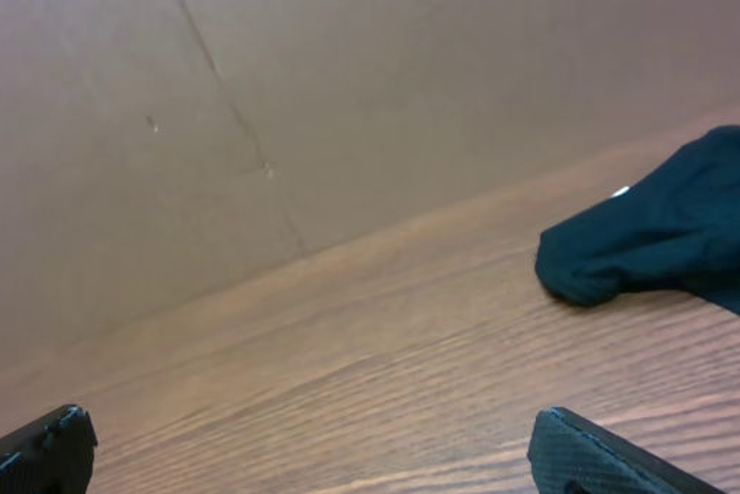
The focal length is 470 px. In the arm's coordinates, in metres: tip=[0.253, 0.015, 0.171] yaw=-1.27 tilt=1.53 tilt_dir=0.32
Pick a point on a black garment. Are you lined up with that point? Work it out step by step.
Black garment: at (684, 233)
Spot straight below the gripper: below the picture
Offset right in the picture ≈ 0.224 m
Offset up in the picture ≈ 0.248 m
Picture right, in the arm's axes = (cos(yaw), sin(yaw)) = (cos(-1.27), sin(-1.27)) = (0.296, -0.955)
Picture up, in the arm's axes = (-sin(yaw), cos(yaw)) = (0.955, 0.296)
Move = offset right * picture right + offset up * picture up = 0.224 * (0.296, -0.955) + 0.248 * (0.955, 0.296) = (0.303, -0.141) m
Target = tip + move = (0.253, 0.015) + (0.303, -0.141) = (0.556, -0.126) m
Length of the move = sqrt(0.303^2 + (-0.141)^2) = 0.334 m
Lined up (within 0.02 m)? 0.334 >= 0.02, so no
